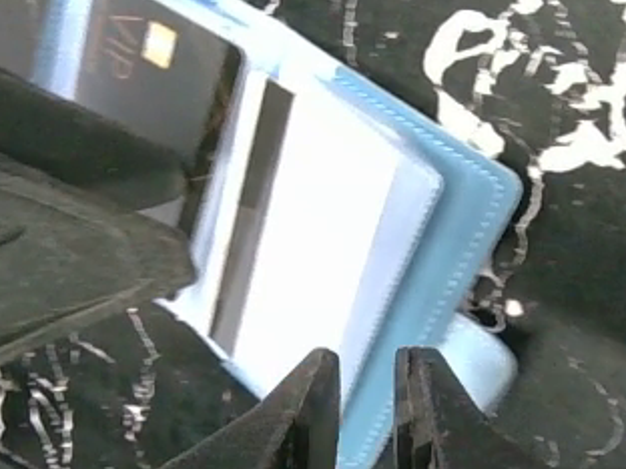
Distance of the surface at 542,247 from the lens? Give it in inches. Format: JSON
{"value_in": 7.5}
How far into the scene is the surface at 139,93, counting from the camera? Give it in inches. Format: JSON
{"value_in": 9.8}
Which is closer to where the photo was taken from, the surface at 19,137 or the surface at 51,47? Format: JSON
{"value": "surface at 19,137"}
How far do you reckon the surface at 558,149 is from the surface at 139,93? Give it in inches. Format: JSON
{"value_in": 5.1}
